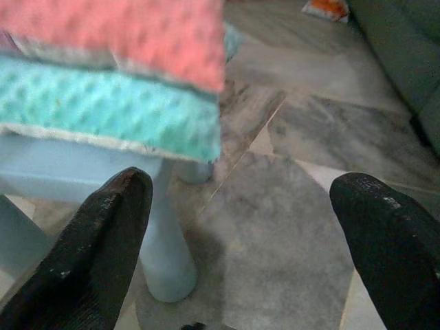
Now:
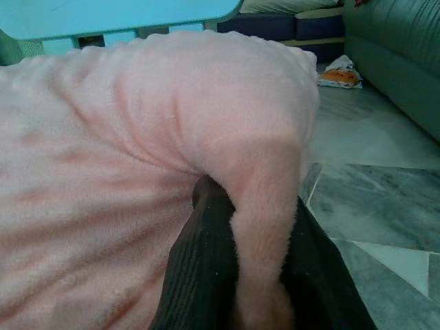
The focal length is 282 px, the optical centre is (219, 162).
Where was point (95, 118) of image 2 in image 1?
out of view
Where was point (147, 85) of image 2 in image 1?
out of view
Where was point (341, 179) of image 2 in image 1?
[300, 107]
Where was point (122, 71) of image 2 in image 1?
out of view
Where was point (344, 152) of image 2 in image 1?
[310, 84]
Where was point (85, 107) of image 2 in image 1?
out of view
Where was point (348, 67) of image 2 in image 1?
out of view
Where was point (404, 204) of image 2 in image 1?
[347, 135]
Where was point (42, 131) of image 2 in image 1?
out of view
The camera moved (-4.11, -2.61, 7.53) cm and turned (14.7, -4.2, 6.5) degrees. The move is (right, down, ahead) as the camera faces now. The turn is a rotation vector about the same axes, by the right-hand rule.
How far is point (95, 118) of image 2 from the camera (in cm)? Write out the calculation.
Match in image 1: out of view, so can't triangulate
Depth by eye ≈ 12.1 cm
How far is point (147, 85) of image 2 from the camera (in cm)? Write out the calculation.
Match in image 1: out of view, so can't triangulate
Depth by eye ≈ 10.8 cm
